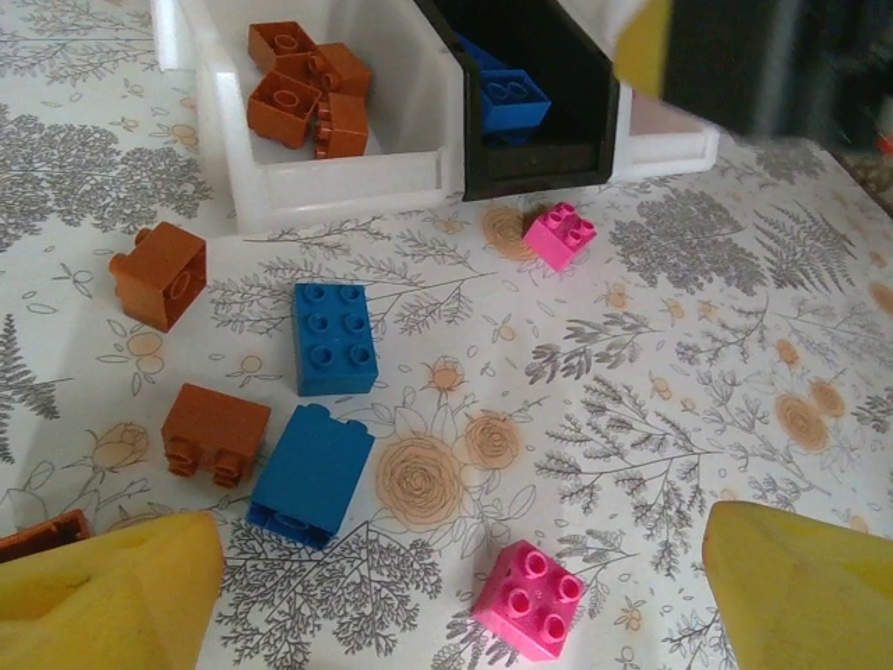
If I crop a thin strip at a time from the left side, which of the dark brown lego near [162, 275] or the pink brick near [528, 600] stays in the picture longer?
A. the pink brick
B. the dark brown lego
A
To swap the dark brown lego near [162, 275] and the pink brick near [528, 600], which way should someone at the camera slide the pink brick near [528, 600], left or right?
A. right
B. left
B
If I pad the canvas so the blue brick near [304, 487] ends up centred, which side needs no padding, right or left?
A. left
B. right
B
